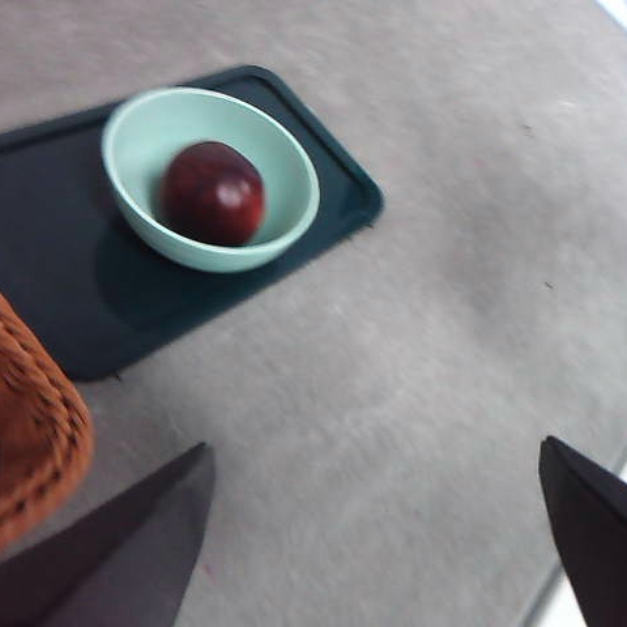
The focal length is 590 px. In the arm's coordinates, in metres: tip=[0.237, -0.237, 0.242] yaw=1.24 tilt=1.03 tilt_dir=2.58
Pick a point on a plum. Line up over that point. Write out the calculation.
Plum: pixel (213, 192)
Going straight down, the gripper lands at: (221, 621)
Gap right in the image ~ -0.048 m
Gap up in the image ~ 0.210 m
Image right, in the arm's axes = (cos(yaw), sin(yaw)) = (cos(1.24), sin(1.24)) = (0.325, 0.946)
Image up, in the arm's axes = (-sin(yaw), cos(yaw)) = (-0.946, 0.325)
Move = gap right * image right + gap up * image up = -0.048 * (0.325, 0.946) + 0.210 * (-0.946, 0.325) = (-0.214, 0.023) m
New position = tip + move = (0.237, -0.237) + (-0.214, 0.023) = (0.023, -0.214) m
Length of the move = sqrt((-0.214)**2 + 0.023**2) = 0.215 m
Lined up before moving (within 0.02 m)? 0.215 >= 0.02, so no
